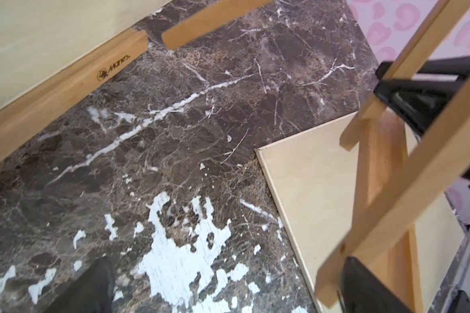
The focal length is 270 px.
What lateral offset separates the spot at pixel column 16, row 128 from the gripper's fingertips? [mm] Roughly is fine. Looks like 133 mm left.
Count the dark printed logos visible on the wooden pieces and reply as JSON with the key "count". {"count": 1}
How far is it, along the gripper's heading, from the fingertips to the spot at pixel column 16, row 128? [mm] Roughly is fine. Close to 87 mm.
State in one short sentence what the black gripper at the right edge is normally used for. It is used for grasping and holding objects.
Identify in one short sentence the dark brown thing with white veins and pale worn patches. It is a marble-patterned surface whose finish has partly worn away.
